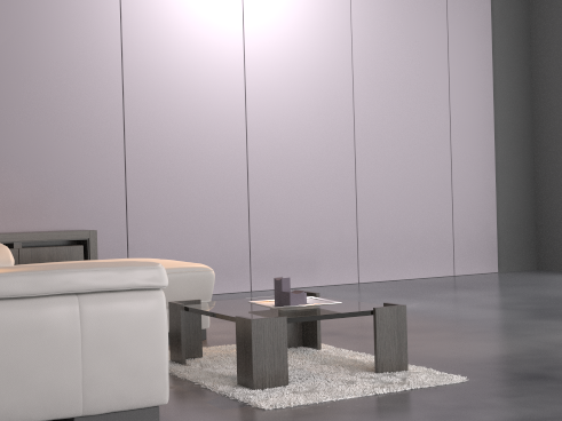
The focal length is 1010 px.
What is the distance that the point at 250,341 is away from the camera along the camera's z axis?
12.6 ft

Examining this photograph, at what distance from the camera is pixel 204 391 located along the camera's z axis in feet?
12.9

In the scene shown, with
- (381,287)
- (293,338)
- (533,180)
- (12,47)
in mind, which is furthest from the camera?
(533,180)

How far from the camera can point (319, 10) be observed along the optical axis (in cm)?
844

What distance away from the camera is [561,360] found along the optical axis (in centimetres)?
431

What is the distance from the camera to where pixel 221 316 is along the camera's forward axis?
415cm

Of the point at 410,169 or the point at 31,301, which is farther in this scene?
the point at 410,169

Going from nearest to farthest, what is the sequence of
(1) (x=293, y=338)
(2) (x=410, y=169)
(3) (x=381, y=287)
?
1. (1) (x=293, y=338)
2. (3) (x=381, y=287)
3. (2) (x=410, y=169)

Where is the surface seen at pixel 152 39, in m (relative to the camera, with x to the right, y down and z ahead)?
(-0.97, -1.30, 7.81)

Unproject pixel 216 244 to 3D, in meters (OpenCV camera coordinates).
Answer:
(-0.50, 0.27, 8.03)

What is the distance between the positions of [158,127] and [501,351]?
396 centimetres

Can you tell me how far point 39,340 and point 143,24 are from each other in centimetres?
493

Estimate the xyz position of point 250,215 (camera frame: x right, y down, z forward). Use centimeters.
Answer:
(-24, 4, 815)

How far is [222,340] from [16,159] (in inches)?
108

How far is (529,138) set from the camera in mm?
9447

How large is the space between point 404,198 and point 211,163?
71.8 inches

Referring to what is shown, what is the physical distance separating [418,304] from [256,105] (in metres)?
2.34

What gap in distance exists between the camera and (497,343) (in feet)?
16.0

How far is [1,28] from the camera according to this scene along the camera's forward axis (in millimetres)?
7320

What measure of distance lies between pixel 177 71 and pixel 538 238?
150 inches

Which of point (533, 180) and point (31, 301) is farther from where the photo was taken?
point (533, 180)

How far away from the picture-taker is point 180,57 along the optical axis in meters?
7.90

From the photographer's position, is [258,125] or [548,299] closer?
[548,299]
